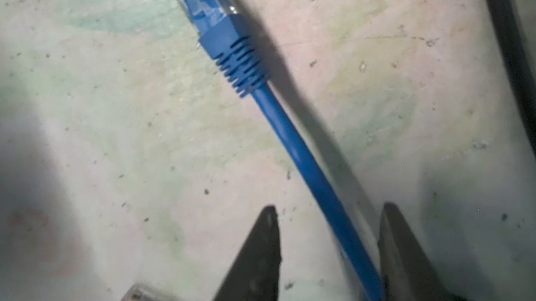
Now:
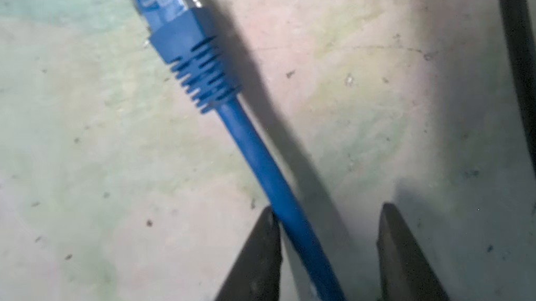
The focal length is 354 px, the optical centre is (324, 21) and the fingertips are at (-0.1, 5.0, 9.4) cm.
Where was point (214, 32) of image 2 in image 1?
[247, 33]
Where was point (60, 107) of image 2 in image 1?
[137, 98]
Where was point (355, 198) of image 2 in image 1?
[374, 171]
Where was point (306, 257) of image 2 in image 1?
[333, 224]
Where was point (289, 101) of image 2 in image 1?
[313, 87]
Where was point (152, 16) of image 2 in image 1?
[200, 23]
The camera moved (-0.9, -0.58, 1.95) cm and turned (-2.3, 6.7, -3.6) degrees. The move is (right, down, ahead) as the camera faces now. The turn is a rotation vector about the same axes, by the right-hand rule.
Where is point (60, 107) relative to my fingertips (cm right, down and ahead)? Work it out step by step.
Same point in image 1: (137, 98)
Lens distortion: small
With the camera's turn undone = (137, 98) rotated by (2.3, -6.7, 3.6) degrees = (78, 74)
Disparity in y = 74 - 107 = -33 px
Pixels from centre = 74 - 21 = 53 px
Depth = (focal length * move down - pixels from centre * move ahead) / disparity = (354 * (-0.58) - 53 * 1.95) / (-33) = (-205.32 - 103.35) / (-33) = -308.67 / (-33) = 9.4 cm
Right of the camera ≈ -7.1 cm
Down from the camera ≈ 2.1 cm
From the fingertips = (right, down, depth) - fingertips = (-7.1, 2.1, 9.4) - (-0.1, 5.0, 9.4) = (-7.0, -2.9, 0.0) cm
Between the fingers? no
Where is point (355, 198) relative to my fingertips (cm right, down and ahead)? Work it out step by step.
Same point in image 1: (374, 171)
Lens distortion: small
With the camera's turn undone = (374, 171) rotated by (2.3, -6.7, 3.6) degrees = (323, 155)
Disparity in y = 155 - 198 = -43 px
Pixels from centre = 155 - 21 = 134 px
Depth = (focal length * move down - pixels from centre * move ahead) / disparity = (354 * (-0.58) - 134 * 1.95) / (-43) = (-205.32 - 261.3) / (-43) = -466.62 / (-43) = 10.9 cm
Right of the camera ≈ 0.9 cm
Down from the camera ≈ 5.0 cm
From the fingertips = (right, down, depth) - fingertips = (0.9, 5.0, 10.9) - (-0.1, 5.0, 9.4) = (1.0, 0.0, 1.5) cm
Between the fingers? maybe
